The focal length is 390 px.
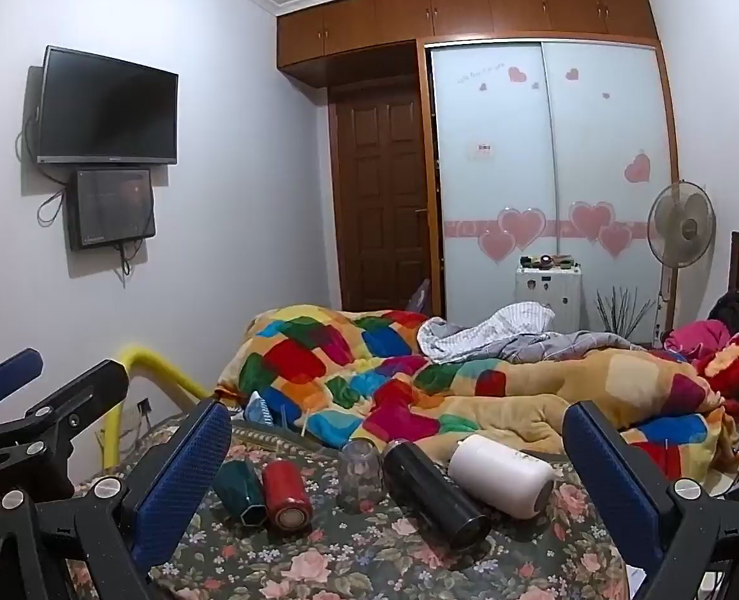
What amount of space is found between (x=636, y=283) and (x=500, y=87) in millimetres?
1427

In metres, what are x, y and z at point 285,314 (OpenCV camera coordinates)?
(-0.286, 0.049, 1.330)

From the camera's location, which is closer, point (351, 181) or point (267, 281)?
point (267, 281)

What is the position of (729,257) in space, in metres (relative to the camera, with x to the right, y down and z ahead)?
(1.649, -0.191, 1.237)

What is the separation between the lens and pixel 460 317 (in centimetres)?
240.2

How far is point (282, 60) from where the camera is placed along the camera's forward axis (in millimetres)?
2353

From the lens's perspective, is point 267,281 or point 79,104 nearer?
point 79,104

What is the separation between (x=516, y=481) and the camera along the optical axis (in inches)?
16.61

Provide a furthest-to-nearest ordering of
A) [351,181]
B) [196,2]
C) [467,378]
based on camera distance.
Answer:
[351,181]
[196,2]
[467,378]

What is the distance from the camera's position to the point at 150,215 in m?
1.423

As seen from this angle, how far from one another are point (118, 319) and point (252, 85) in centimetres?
164.7

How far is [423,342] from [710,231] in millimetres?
1530

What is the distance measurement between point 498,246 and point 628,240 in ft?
2.657

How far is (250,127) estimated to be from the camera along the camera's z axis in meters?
2.188

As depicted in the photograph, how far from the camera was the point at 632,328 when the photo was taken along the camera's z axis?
1.974m

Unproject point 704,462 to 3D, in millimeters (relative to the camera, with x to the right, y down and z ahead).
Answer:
(671, 337, 528)

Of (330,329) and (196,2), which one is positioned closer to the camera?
(330,329)

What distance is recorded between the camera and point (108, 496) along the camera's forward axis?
0.221 ft

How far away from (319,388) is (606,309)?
186.5cm

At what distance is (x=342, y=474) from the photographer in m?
0.513

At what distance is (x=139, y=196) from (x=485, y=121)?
73.95 inches

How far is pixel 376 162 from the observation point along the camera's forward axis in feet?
9.711

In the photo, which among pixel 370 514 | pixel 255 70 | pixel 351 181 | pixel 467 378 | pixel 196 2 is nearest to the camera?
pixel 370 514
